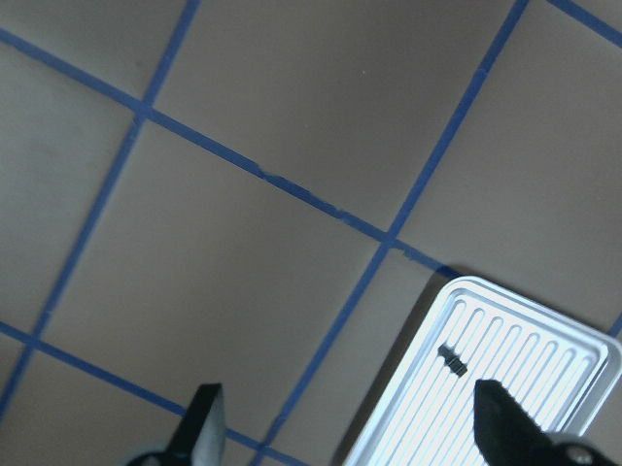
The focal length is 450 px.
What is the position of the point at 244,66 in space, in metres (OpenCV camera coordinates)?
(-0.060, -0.135, 0.371)

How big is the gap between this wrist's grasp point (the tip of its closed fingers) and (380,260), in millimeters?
253

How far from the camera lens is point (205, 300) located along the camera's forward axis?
41.0cm

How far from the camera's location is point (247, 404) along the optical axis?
0.431 m

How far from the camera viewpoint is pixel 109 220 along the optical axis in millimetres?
394

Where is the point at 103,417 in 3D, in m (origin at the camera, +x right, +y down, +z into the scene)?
(-0.206, 0.182, 0.432)

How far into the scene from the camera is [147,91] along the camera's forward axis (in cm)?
37.4

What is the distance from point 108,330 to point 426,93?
35.4 cm

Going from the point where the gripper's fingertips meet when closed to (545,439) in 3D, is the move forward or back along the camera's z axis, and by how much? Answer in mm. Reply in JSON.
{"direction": "back", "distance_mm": 47}

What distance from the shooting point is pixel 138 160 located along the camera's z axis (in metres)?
0.384

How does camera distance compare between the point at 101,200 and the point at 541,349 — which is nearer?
the point at 101,200

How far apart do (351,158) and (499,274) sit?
0.565ft

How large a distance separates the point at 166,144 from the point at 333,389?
27.2cm

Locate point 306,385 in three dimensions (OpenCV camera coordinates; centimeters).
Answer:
(-1.0, 14.9, 42.8)

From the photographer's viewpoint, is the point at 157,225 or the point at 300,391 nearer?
the point at 157,225

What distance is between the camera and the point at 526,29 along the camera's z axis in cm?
36.9

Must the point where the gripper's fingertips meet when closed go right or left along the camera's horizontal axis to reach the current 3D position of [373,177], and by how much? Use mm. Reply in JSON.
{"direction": "right", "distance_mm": 39}

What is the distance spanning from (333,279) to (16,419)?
13.29 inches

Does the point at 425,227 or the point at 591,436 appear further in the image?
the point at 591,436

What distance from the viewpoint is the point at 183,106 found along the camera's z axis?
0.376m

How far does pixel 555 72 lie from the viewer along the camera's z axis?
0.376m

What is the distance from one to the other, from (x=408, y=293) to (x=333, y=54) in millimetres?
219

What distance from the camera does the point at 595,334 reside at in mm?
420

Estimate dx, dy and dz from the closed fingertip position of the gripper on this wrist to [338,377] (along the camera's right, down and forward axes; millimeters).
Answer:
(10, 80, 268)
